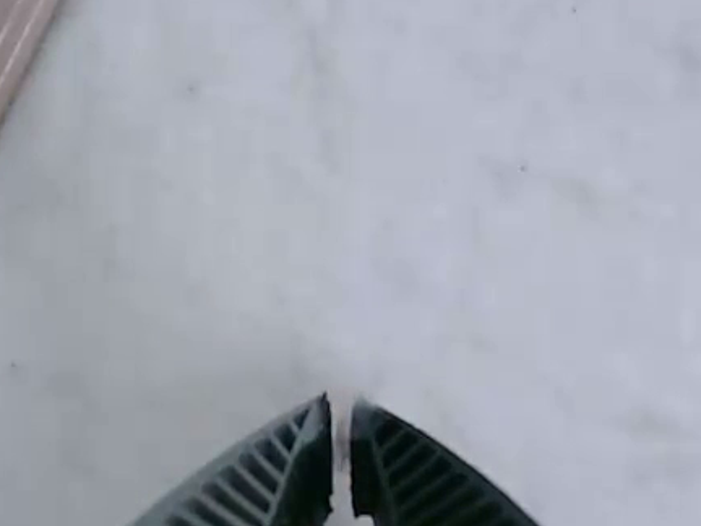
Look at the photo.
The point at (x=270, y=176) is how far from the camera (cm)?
18.3cm
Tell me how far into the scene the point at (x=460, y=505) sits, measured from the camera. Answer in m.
0.105m
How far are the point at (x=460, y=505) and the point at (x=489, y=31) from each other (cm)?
11.9cm
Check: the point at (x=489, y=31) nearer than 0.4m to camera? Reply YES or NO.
YES
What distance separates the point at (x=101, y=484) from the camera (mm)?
177mm
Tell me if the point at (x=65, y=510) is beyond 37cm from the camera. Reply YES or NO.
NO
